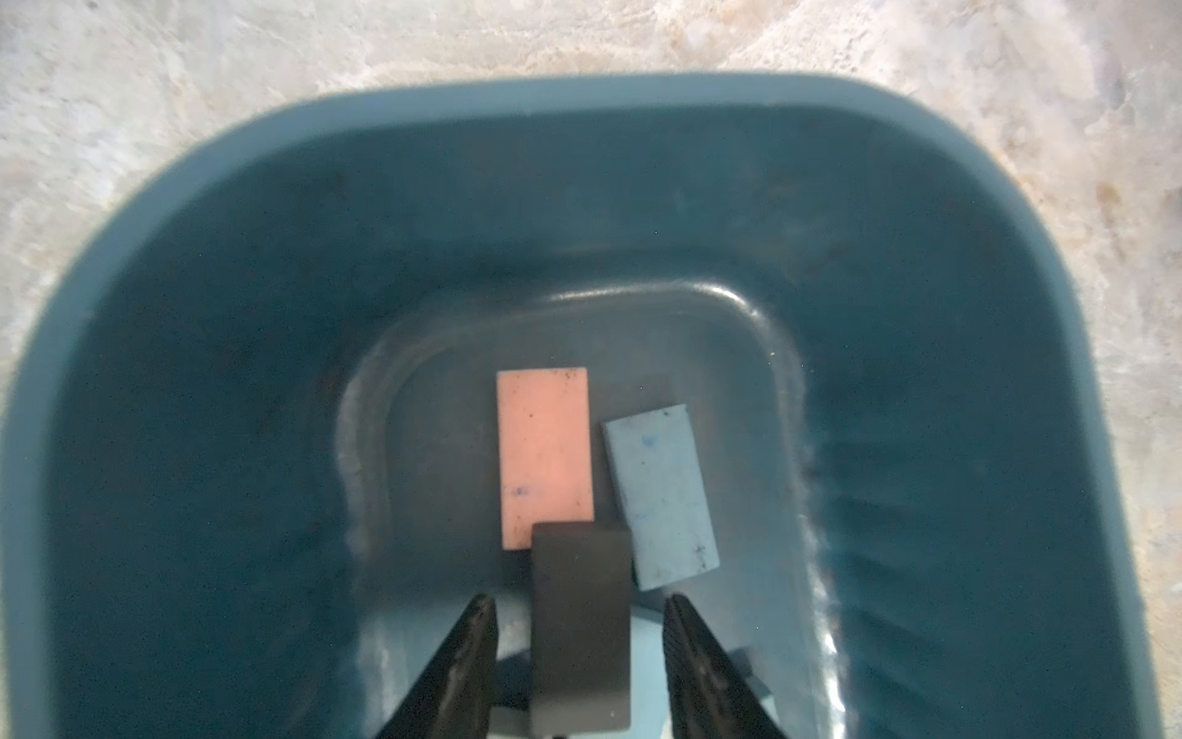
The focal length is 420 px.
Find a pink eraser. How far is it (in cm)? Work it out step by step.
Pixel: (544, 459)
Edges: (499, 460), (591, 456)
Size in pixels = √((591 − 499)² + (460 − 456)²) = 92 px
True size ≈ 2.4 cm
Depth = focal length × true size ÷ size in pixels = 420 × 2.4 ÷ 92 = 11.0 cm
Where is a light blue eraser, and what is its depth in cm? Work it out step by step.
Pixel: (662, 495)
Edges: (620, 507), (704, 489)
Size in pixels = √((704 − 620)² + (507 − 489)²) = 86 px
True size ≈ 2.4 cm
Depth = focal length × true size ÷ size in pixels = 420 × 2.4 ÷ 86 = 11.7 cm
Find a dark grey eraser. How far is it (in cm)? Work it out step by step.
Pixel: (581, 666)
Edges: (531, 630), (630, 631)
Size in pixels = √((630 − 531)² + (631 − 630)²) = 99 px
True size ≈ 2.4 cm
Depth = focal length × true size ÷ size in pixels = 420 × 2.4 ÷ 99 = 10.2 cm
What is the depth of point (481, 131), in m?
0.062
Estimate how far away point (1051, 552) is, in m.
0.078
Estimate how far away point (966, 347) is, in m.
0.086
